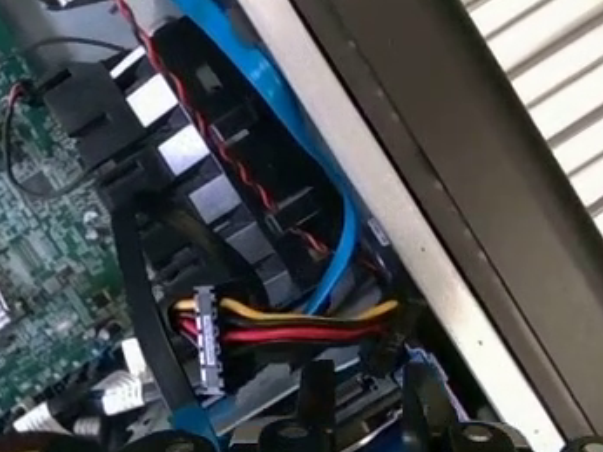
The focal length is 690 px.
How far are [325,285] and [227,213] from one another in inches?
1.70

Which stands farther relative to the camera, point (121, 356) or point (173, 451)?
point (121, 356)

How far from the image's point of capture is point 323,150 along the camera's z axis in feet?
0.608

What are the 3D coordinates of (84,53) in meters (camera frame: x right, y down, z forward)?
(-0.103, -0.082, 0.323)

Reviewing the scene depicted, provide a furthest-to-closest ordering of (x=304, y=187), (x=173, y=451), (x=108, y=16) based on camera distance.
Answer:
(x=108, y=16)
(x=304, y=187)
(x=173, y=451)

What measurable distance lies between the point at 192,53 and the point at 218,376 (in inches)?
4.94

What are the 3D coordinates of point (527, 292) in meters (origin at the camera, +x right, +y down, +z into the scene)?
(0.057, 0.017, 0.173)

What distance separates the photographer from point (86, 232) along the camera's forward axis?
0.329 metres

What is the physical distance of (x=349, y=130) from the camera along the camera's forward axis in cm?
17.0

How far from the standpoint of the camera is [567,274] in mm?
173

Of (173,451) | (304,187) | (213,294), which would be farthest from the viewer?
(304,187)

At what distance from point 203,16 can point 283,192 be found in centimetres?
7.3

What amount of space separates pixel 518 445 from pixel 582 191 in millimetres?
264

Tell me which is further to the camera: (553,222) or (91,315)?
(91,315)

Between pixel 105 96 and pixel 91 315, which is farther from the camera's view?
pixel 91 315

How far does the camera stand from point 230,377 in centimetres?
15.5

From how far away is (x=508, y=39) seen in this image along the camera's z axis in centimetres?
33.6

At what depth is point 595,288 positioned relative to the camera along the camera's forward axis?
17.5 cm

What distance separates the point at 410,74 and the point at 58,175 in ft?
0.701

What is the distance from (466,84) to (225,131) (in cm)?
9.0

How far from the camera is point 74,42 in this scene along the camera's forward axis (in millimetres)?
297

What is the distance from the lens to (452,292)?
0.174 metres

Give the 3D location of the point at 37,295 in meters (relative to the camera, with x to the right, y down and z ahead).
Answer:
(-0.126, 0.033, 0.333)
